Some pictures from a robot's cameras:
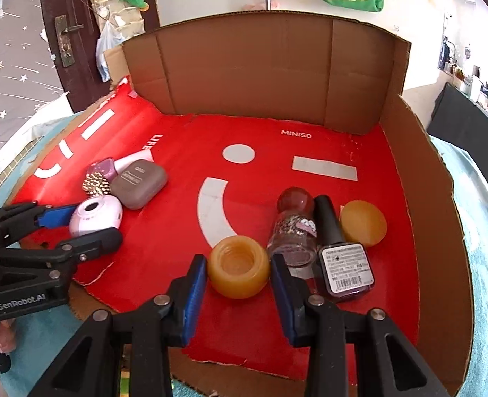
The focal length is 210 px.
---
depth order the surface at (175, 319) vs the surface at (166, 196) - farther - the surface at (166, 196)
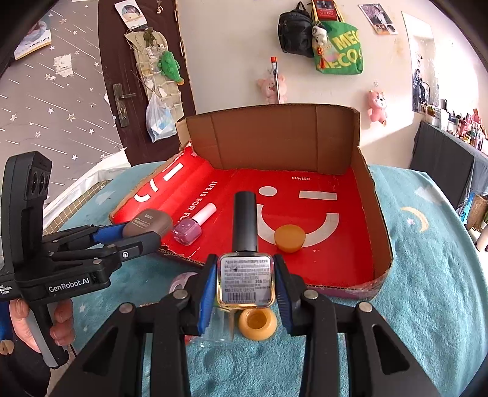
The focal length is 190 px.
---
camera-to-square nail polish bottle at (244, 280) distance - 10.6 cm
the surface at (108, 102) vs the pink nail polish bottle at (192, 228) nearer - the pink nail polish bottle at (192, 228)
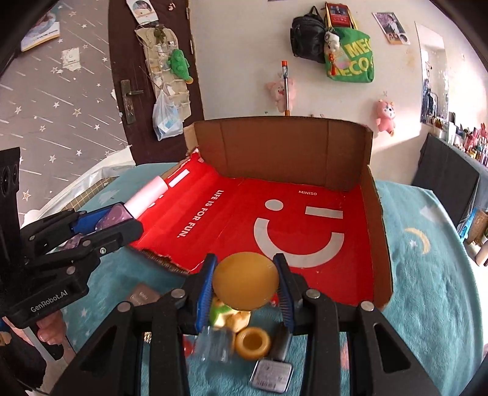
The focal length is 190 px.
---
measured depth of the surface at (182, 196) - 34.9 cm
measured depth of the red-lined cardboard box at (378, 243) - 16.4 cm
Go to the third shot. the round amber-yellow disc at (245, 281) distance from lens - 9.7 cm
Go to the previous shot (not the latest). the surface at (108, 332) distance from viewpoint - 4.8 cm
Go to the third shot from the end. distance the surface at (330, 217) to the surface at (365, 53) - 17.6 cm
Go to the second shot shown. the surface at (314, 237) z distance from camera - 22.9 cm
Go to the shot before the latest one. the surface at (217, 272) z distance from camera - 10.8 cm
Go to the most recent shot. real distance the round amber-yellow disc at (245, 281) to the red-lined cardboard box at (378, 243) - 16.0 cm
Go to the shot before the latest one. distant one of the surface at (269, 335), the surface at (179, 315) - the surface at (269, 335)
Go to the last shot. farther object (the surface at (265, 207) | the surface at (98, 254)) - the surface at (265, 207)
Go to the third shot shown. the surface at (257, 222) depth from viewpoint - 29.1 cm
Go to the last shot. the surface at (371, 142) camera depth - 23.1 cm
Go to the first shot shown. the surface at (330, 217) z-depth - 13.8 cm
